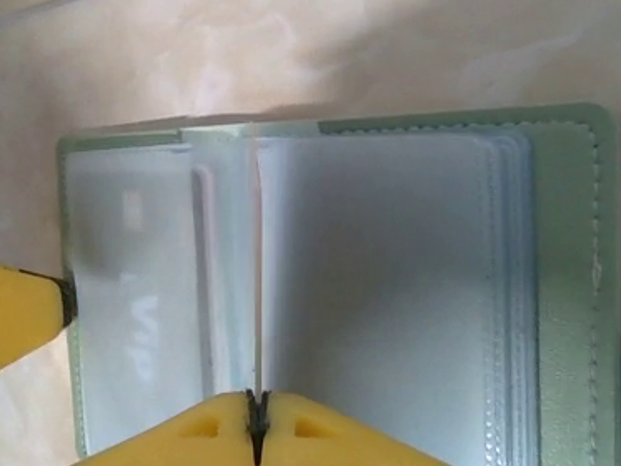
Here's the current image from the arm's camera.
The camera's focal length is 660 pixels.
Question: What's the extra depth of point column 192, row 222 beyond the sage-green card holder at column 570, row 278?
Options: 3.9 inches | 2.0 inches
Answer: 2.0 inches

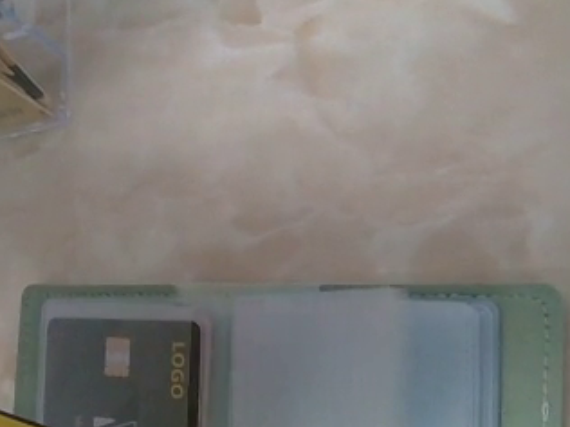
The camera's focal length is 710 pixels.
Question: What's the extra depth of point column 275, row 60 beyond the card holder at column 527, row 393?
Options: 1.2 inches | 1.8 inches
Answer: 1.8 inches

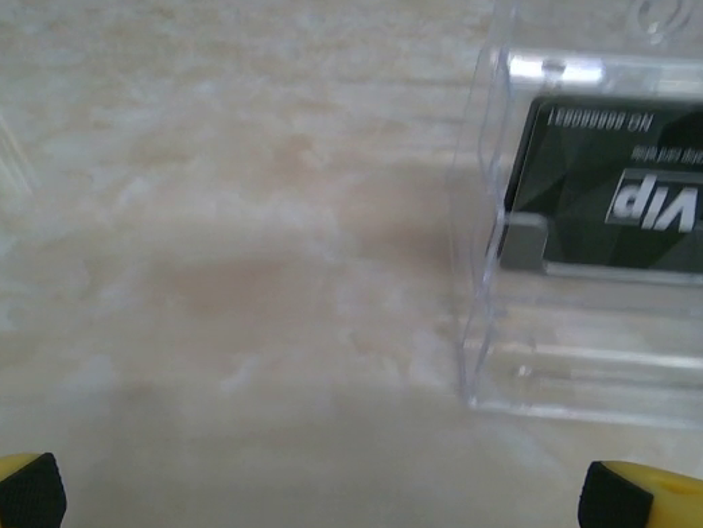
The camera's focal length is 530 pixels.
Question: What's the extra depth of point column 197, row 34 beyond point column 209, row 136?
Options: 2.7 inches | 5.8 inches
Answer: 2.7 inches

